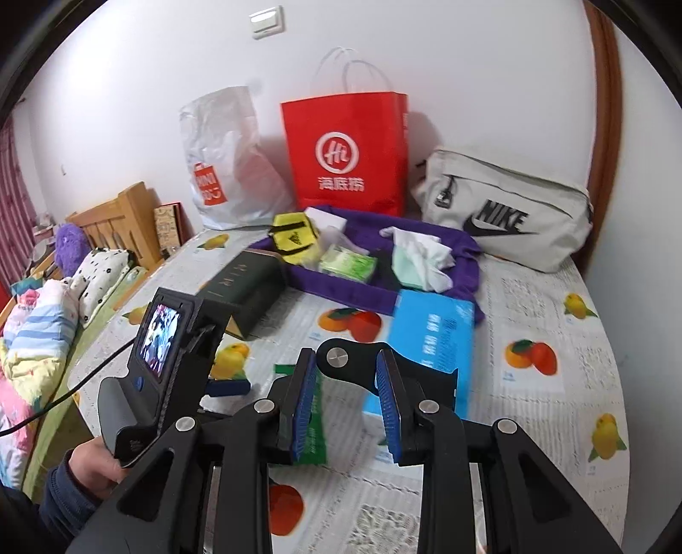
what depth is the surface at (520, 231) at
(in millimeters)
376 millimeters.
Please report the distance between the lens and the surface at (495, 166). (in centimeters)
37.7 centimeters.
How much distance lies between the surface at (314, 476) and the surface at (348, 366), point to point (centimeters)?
15.7 centimeters.
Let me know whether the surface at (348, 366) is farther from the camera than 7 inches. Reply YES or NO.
NO.
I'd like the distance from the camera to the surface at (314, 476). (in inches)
7.7 inches.
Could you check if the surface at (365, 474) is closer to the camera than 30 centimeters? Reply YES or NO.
YES.
